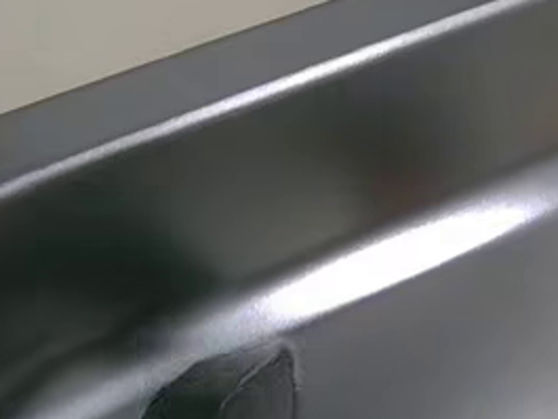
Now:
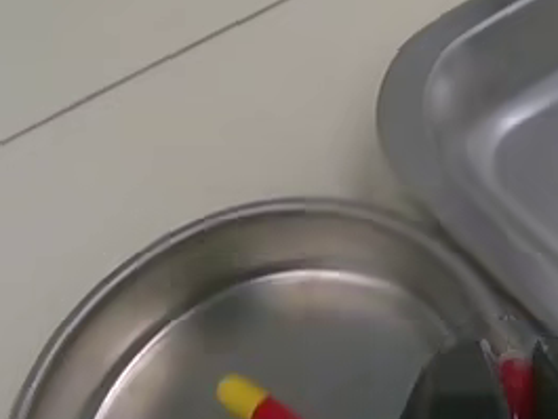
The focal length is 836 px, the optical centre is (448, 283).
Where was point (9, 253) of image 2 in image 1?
out of view
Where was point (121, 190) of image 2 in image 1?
out of view
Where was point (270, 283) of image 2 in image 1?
out of view
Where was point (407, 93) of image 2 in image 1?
out of view
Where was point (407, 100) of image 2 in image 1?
out of view
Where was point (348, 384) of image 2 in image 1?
out of view
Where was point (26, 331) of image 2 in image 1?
out of view
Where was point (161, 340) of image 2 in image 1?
out of view
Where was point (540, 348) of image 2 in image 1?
on the gripper
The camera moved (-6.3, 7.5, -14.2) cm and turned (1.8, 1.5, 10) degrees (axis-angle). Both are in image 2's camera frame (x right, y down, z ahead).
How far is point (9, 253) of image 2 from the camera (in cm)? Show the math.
Match in image 1: out of view, so can't triangulate
Estimated depth ~ 22.5 cm
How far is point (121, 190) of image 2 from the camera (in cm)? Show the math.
Match in image 1: out of view, so can't triangulate
Estimated depth ~ 23.6 cm
